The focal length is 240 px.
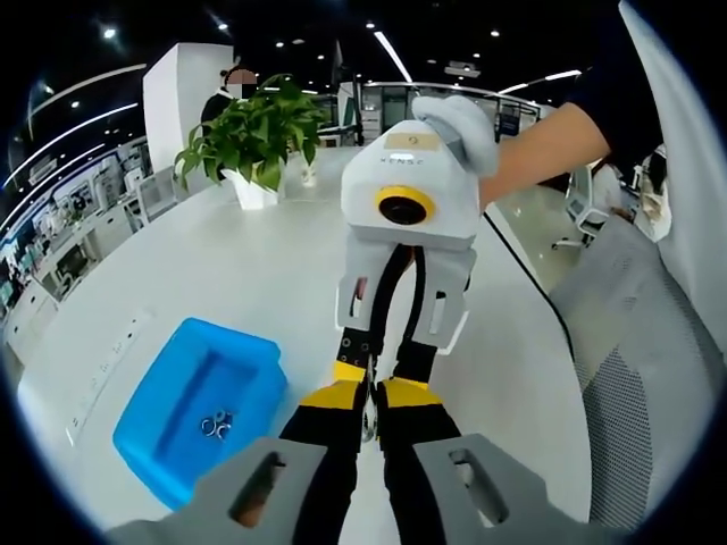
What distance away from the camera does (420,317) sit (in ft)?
0.444

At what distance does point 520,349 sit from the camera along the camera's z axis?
0.213 meters

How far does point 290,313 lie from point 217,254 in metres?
0.243

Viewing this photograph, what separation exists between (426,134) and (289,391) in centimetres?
22.1

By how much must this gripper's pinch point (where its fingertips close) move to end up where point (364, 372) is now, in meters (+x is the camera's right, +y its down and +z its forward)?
(-0.006, 0.000, 0.017)

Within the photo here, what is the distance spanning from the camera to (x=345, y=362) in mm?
137

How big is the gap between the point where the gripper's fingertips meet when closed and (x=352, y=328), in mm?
40

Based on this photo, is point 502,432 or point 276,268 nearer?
point 502,432

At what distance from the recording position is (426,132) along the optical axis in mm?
99

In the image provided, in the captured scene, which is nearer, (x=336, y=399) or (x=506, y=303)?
(x=336, y=399)

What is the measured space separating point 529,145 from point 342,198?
0.180 m

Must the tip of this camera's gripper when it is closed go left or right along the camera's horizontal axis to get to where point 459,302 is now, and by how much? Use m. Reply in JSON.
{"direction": "right", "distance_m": 0.050}

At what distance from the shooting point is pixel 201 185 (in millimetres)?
2266

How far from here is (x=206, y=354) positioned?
0.677 feet

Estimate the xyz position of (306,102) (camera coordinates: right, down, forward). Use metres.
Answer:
(-0.146, -0.405, 0.449)

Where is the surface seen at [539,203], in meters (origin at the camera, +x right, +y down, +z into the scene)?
(2.703, -1.109, 2.975)

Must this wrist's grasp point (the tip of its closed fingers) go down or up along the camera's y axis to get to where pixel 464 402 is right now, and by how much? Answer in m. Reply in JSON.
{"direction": "down", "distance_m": 0.054}

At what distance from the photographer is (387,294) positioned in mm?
151

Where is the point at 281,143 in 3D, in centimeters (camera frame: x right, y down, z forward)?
(-19.1, -28.6, 44.7)

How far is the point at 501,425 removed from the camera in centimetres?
15.2

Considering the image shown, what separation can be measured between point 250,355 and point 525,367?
0.269 m

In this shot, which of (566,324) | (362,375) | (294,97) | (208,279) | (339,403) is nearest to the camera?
(339,403)

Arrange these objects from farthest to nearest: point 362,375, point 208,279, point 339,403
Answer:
point 208,279
point 362,375
point 339,403

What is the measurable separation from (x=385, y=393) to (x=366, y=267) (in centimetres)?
8.2

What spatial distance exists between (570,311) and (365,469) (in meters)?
0.309

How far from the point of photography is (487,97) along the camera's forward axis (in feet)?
13.162

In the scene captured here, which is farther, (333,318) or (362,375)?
(333,318)
